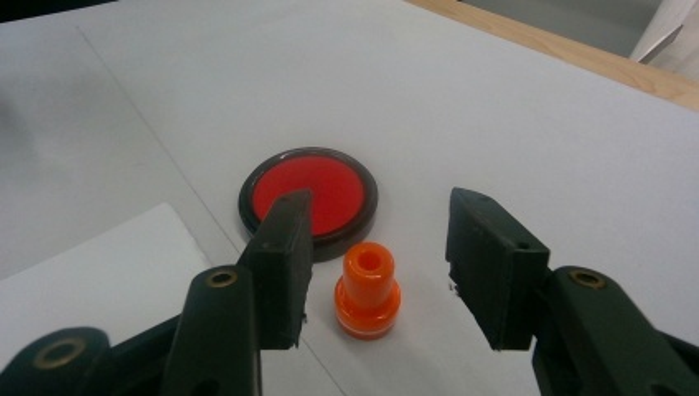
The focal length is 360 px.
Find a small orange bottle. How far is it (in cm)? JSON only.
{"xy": [368, 289], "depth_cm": 12.4}
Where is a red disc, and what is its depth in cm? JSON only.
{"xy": [319, 174], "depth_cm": 19.0}
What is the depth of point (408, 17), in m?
0.364
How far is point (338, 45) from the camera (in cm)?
32.0
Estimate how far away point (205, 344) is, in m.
0.053
